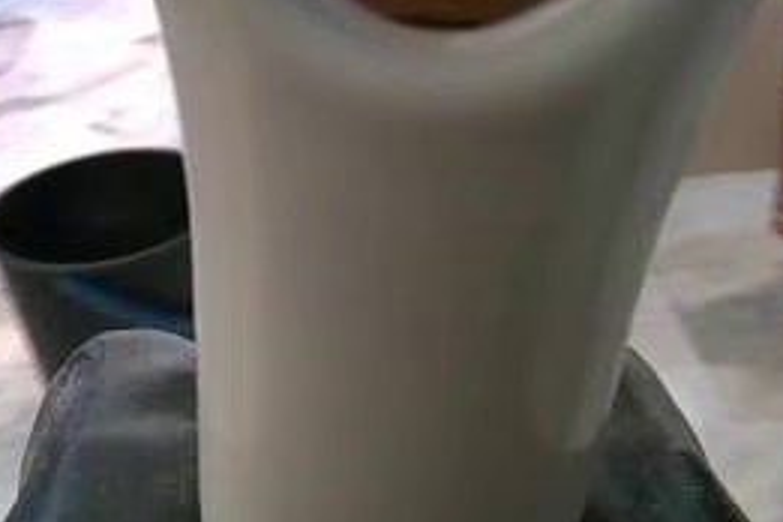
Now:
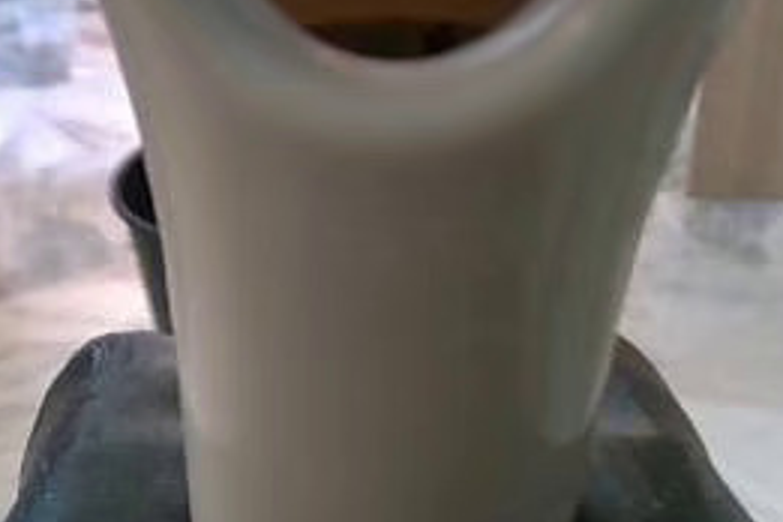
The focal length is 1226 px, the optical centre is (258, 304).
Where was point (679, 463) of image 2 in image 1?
on the gripper
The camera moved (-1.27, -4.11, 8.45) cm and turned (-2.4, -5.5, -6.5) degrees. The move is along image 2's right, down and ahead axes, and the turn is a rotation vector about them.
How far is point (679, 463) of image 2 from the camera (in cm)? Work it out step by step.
In image 1: it moves with the camera, so can't triangulate
Depth by eye ≈ 7.1 cm
